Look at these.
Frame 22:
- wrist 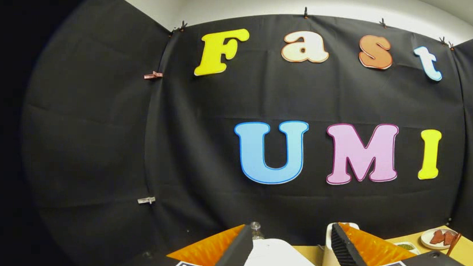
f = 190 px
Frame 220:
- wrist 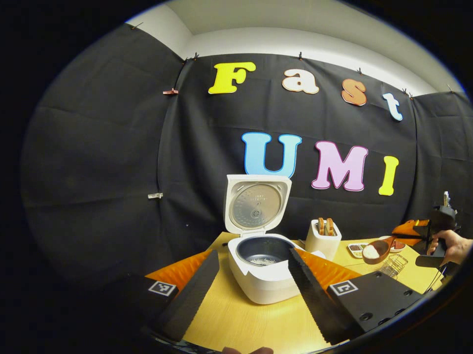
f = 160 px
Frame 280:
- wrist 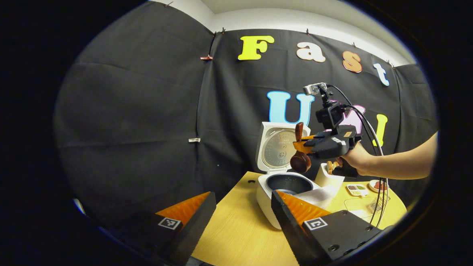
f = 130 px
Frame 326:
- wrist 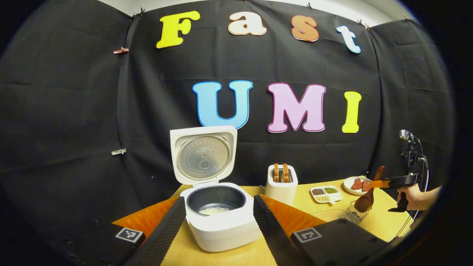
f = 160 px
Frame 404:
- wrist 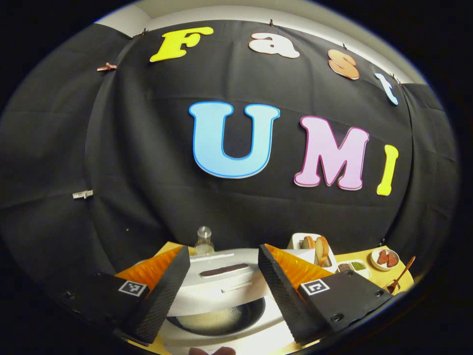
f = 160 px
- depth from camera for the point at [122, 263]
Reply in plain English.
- 59.3 centimetres.
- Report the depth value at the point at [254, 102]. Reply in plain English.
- It's 51.4 centimetres away.
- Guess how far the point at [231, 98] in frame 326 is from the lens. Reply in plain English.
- The point at [231, 98] in frame 326 sits about 83.5 centimetres away.
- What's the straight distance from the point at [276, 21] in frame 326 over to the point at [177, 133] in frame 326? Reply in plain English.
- Just about 94.9 centimetres.
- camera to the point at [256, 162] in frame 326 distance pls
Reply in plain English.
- The point at [256, 162] in frame 326 sits about 89.1 centimetres away.
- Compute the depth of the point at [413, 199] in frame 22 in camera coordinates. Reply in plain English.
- It's roughly 48.8 centimetres from the lens.
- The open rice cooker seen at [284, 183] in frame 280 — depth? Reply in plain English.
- I'd estimate 56.2 centimetres.
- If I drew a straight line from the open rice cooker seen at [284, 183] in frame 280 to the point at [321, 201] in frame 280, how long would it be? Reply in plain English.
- It comes to 27.1 centimetres.
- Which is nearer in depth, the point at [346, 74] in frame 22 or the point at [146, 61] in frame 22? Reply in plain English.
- The point at [346, 74] in frame 22, it seems.
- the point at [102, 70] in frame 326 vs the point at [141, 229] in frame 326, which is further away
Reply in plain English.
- The point at [102, 70] in frame 326 is further away.
